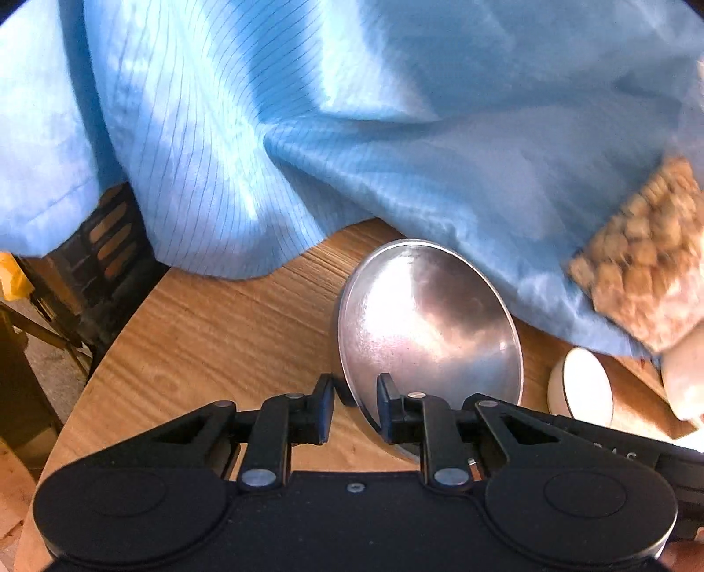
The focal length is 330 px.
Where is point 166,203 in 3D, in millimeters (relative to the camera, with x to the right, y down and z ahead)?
(-86, -45, 127)

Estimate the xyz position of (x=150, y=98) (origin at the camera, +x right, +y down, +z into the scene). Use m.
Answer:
(-0.073, -0.072, 0.083)

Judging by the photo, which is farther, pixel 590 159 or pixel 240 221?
pixel 590 159

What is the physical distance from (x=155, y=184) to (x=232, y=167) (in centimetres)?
5.3

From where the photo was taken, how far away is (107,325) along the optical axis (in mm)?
190

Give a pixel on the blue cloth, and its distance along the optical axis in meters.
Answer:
(352, 131), 0.203 meters

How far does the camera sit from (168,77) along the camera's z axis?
8.5 cm

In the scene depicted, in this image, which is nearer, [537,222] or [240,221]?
[240,221]

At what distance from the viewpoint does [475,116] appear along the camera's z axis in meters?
0.20

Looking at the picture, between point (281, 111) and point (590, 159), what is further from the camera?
point (590, 159)

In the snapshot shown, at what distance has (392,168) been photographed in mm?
214

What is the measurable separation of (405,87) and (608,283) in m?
0.21

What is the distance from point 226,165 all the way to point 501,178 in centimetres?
20.0

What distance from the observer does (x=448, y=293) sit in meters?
0.18

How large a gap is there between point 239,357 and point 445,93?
215mm

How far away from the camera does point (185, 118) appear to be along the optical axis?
0.10 meters

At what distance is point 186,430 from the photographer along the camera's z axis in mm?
78

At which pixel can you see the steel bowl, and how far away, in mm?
[430,326], 178 mm

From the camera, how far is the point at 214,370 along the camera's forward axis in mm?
181
